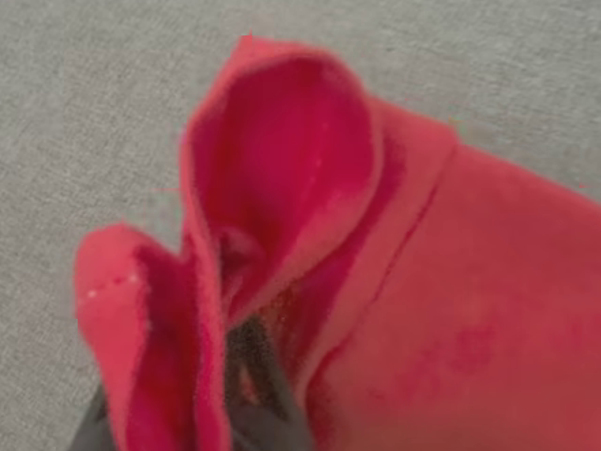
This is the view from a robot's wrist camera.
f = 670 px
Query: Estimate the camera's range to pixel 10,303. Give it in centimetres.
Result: 20.8 centimetres.
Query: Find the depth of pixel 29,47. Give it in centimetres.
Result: 24.8 centimetres.
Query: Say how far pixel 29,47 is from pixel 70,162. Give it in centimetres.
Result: 6.1 centimetres.
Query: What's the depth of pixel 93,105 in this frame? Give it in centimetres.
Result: 23.1 centimetres.
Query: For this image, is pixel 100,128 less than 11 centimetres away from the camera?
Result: Nope.
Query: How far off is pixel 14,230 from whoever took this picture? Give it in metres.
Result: 0.217 metres.
